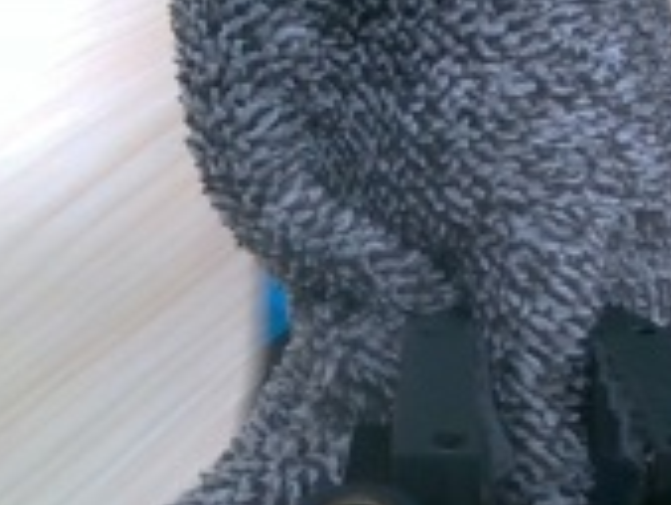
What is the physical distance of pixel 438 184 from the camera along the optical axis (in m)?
0.089

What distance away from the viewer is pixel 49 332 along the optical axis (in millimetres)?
245

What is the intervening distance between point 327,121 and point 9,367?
174 millimetres

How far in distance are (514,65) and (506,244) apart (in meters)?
0.018

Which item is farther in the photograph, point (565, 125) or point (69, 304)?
point (69, 304)

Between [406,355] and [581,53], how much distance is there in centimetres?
3.7

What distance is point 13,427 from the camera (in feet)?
0.748

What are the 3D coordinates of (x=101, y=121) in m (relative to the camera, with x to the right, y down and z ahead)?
(-0.073, -0.041, 0.290)

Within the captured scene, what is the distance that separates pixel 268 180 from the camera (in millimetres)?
93

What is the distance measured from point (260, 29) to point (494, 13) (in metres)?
0.024

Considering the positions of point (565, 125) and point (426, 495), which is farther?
point (565, 125)

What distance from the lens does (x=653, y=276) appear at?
89 mm

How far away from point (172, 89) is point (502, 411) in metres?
0.237

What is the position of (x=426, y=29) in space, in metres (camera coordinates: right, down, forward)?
(0.010, -0.023, 0.090)

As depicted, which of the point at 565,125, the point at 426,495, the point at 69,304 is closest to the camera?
the point at 426,495

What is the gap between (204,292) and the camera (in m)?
0.254

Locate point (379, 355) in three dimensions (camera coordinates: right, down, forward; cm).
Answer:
(0.5, 1.1, 9.0)

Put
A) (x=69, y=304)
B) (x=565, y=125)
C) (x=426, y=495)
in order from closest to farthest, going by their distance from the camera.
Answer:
(x=426, y=495), (x=565, y=125), (x=69, y=304)

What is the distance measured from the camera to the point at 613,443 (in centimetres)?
7.3

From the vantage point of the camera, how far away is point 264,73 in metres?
0.092

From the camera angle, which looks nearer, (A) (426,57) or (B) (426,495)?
(B) (426,495)

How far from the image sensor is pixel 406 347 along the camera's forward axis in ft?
0.277
